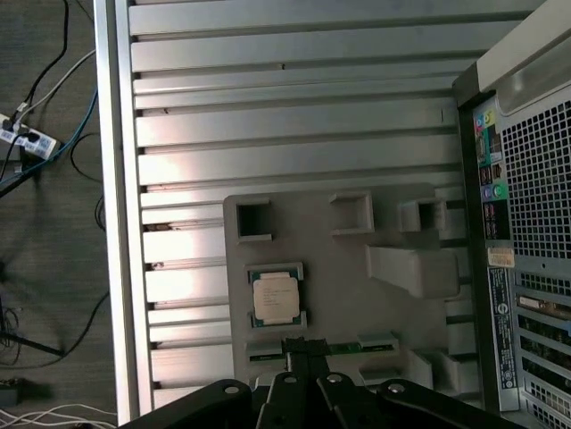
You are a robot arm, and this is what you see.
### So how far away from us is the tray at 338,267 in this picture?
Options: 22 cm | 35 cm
35 cm

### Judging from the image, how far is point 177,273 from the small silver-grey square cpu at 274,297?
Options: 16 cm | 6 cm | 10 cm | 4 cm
10 cm

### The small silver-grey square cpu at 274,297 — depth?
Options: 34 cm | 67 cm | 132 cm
34 cm

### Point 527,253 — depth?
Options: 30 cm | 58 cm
30 cm

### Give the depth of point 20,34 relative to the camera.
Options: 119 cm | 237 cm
119 cm

